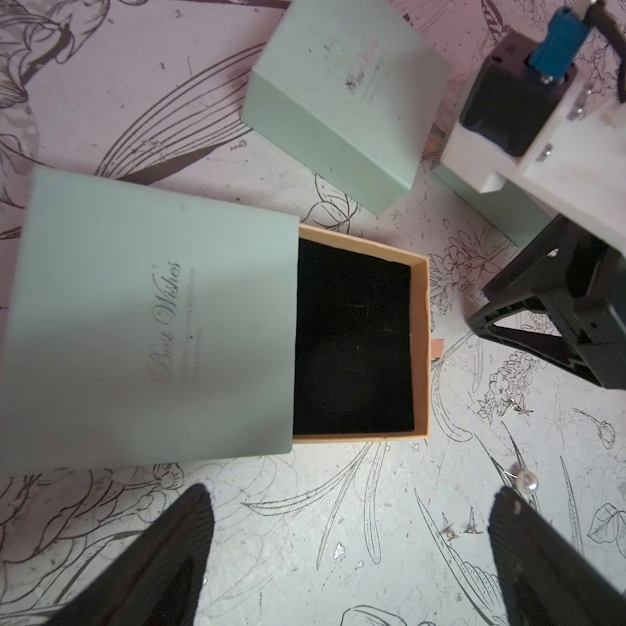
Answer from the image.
If something is placed just left of the pale mint block at (149,346) in the picture, is it on the side of the pale mint block at (149,346) that faces the larger mint-green block at (347,81)?
Answer: No
If the larger mint-green block at (347,81) and the pale mint block at (149,346) were packed in a box in reverse order from how the photo shows them, which side would the larger mint-green block at (347,81) be on, left or right?
Answer: Left
